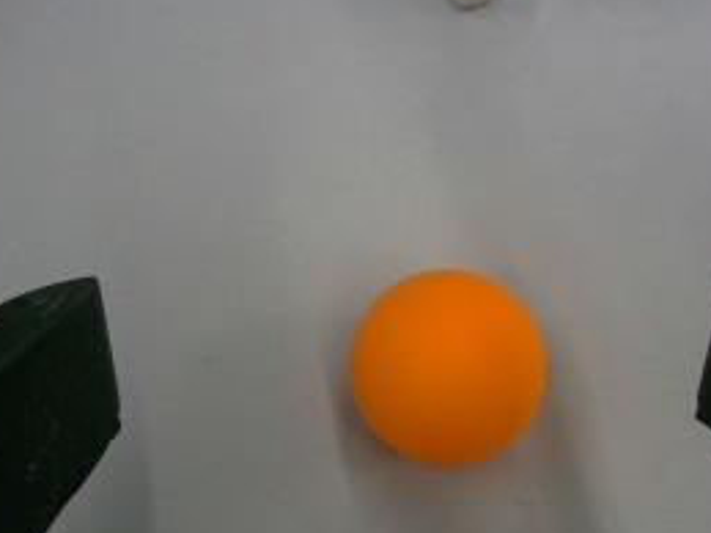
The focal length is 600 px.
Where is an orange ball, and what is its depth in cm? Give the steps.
Position in the image: (448, 366)
Endpoints: (352, 366), (544, 366)
Size in the image = 544 - 352 = 192 px
Physical size: about 3.8 cm
Distance from the camera = focal length * physical size / size in the image = 600 * 3.8 / 192 = 11.9 cm
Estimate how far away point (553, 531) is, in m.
0.132
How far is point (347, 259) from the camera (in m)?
0.156
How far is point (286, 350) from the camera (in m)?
0.149
